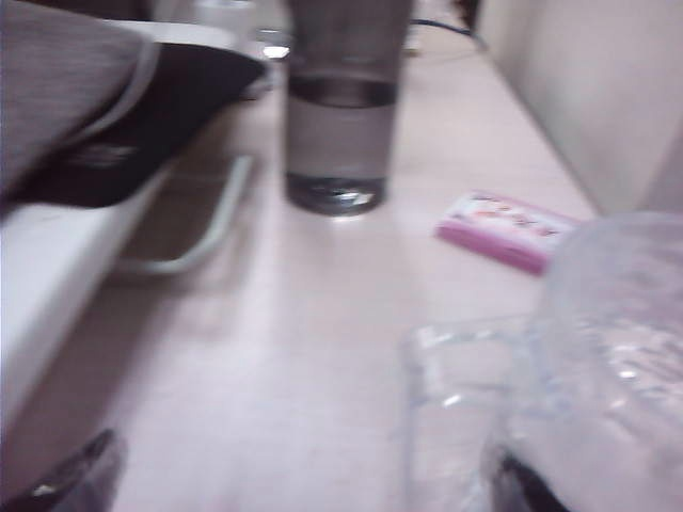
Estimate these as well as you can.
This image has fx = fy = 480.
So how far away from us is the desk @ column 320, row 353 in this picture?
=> around 0.207m
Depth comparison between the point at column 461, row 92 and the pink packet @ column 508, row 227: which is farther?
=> the point at column 461, row 92
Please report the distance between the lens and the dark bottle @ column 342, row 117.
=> around 0.262m
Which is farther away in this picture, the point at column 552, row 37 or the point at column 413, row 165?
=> the point at column 552, row 37
